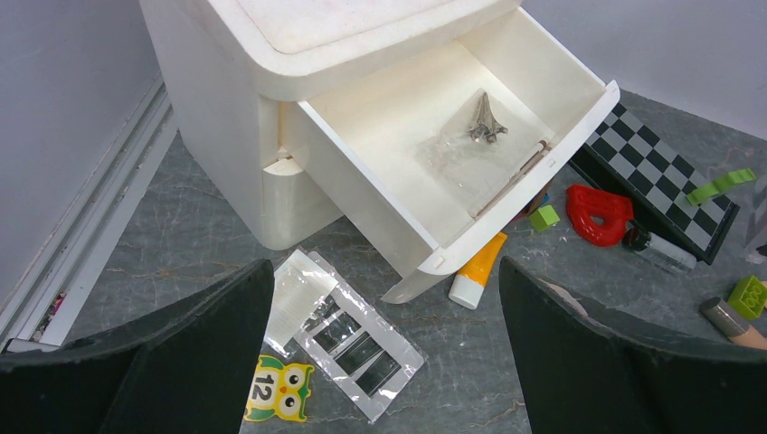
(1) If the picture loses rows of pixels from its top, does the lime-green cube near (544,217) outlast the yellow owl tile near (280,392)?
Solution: no
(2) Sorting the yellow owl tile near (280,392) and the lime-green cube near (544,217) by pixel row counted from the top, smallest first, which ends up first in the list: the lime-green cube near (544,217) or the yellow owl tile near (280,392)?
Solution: the lime-green cube
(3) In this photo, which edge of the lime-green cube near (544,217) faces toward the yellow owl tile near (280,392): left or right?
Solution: left
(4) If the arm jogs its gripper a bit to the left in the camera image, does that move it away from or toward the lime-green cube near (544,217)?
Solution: away from
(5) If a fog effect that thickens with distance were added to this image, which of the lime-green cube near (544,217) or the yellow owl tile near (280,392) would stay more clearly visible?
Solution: the yellow owl tile
